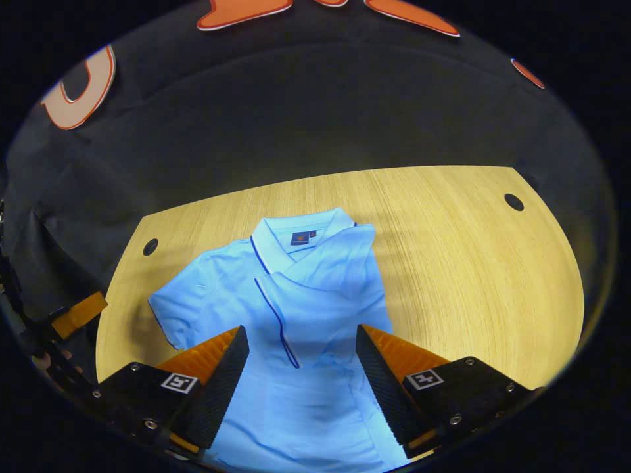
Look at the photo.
Input: Give a pixel on the desk, and its distance along the optical axis in meters.
Output: column 465, row 263, 0.25 meters
Input: What's the camera's distance to the point at column 394, row 306? No need to be exact.
Output: 0.24 meters.
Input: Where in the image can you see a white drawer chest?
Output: Not found.
